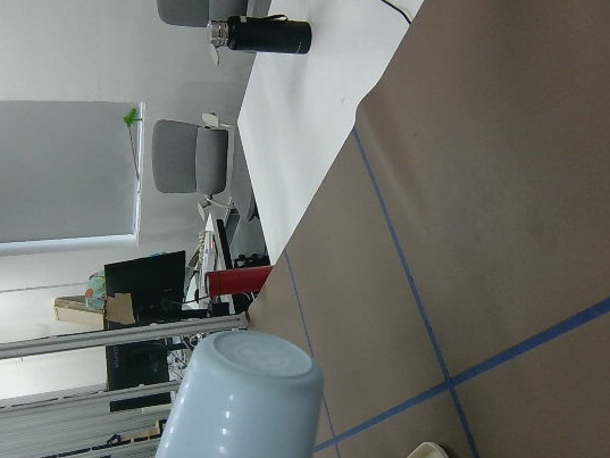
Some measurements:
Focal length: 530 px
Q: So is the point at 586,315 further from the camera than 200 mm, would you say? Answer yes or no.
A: yes
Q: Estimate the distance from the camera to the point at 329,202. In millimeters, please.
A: 913 mm
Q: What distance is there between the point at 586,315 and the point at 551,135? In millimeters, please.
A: 160 mm
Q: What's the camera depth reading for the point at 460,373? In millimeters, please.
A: 618 mm
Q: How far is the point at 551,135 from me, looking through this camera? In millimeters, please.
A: 476 mm
